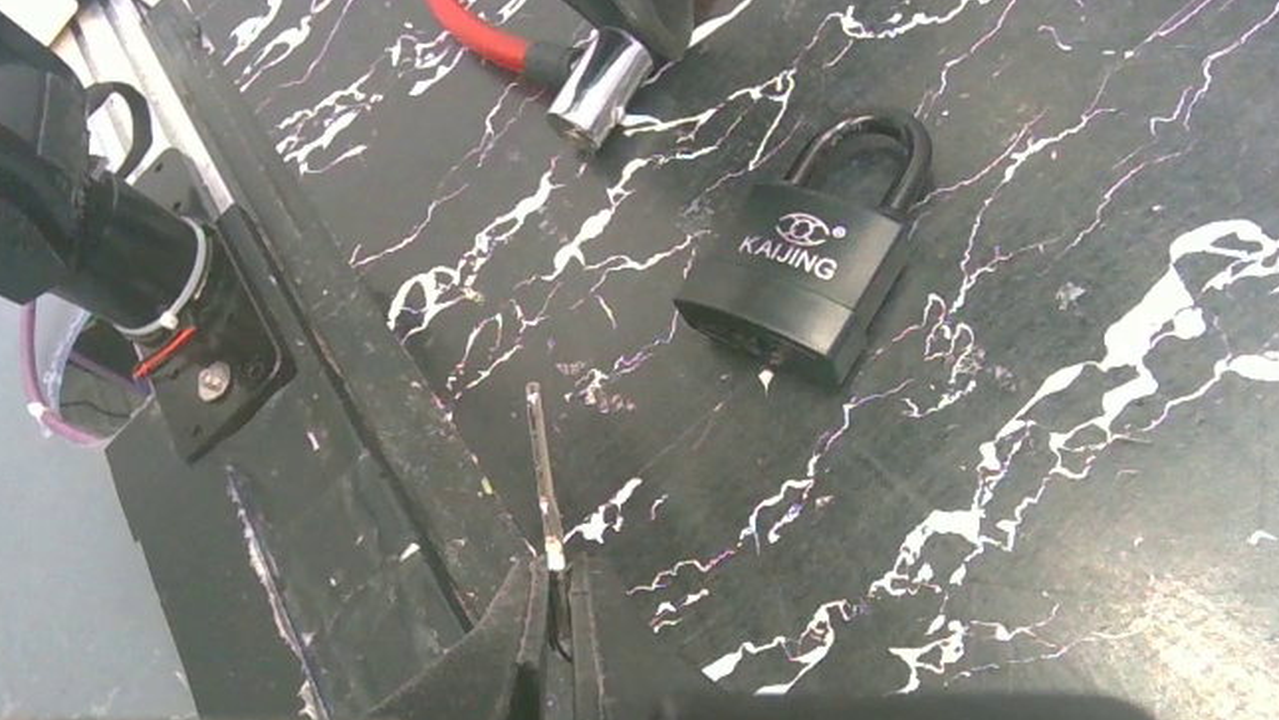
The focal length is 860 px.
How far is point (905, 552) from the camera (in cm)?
23.9
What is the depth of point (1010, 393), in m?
0.24
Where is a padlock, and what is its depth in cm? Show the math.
Position in the image: (786, 288)
Edge pixels: (748, 197), (901, 268)
Apparent span = √((901 − 748)² + (268 − 197)²) = 169 px
True span ≈ 5.2 cm
Distance = focal length × true span / apparent span = 860 × 5.2 / 169 = 26.5 cm
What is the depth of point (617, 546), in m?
0.28
